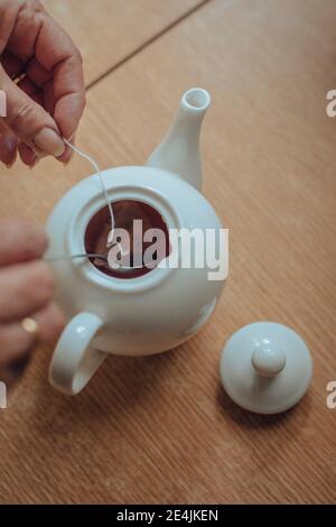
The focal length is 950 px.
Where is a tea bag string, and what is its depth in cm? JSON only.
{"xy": [99, 174], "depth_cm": 59.7}
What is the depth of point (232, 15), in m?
0.77
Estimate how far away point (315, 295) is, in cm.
69.3
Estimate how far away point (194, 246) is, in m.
0.58
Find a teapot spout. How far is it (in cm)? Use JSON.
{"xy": [184, 139], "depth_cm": 61.8}
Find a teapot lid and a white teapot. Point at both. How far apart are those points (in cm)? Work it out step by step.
Teapot lid: at (266, 368), depth: about 61.9 cm
White teapot: at (145, 290), depth: about 56.5 cm
Gap in the image plane: about 9.3 cm
Depth gap = 61.9 - 56.5 = 5.4 cm
Total distance = sqrt(gap in the image plane^2 + depth gap^2) = sqrt(9.3^2 + 5.4^2) = 10.8 cm
